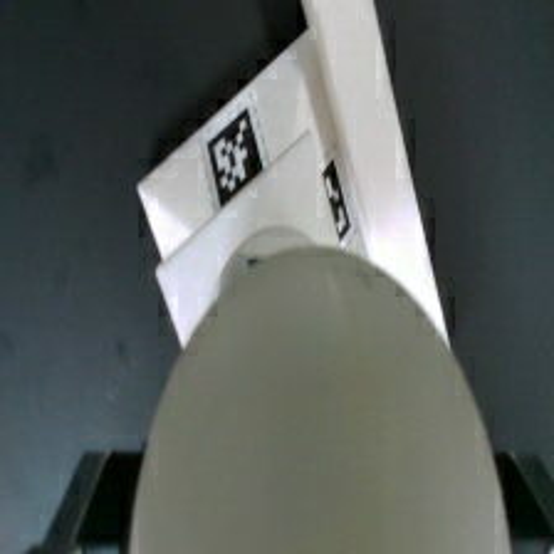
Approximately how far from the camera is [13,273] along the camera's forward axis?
185 mm

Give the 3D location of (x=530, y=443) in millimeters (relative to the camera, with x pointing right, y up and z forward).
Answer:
(138, -54, 217)

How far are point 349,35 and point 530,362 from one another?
14.7cm

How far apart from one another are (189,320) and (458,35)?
0.471 ft

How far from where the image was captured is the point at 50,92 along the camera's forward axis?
17.3 centimetres

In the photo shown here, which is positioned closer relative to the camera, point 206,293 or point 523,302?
point 206,293

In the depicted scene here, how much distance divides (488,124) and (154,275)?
0.546 feet

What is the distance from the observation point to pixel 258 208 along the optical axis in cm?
12.2

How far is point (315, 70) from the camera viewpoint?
16.6 centimetres

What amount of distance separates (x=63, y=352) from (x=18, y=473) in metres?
0.047

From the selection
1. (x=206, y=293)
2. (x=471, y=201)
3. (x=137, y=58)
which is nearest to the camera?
(x=206, y=293)

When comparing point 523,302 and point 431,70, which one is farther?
point 523,302

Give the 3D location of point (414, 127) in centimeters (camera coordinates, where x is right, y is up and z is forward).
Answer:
(6.3, 3.9, 18.7)

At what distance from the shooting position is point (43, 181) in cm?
17.9

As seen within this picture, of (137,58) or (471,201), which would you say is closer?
(137,58)

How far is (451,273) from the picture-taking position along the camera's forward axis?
0.199 m

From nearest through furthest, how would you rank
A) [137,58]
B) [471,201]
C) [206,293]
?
[206,293] → [137,58] → [471,201]

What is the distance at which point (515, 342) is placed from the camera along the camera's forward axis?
0.680 ft

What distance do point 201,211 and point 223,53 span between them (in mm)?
44

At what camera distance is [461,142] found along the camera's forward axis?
18.9cm

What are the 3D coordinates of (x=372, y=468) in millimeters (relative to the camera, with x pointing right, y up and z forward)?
(15, -18, 63)

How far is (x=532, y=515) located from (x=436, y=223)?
126mm

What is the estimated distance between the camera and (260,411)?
65mm
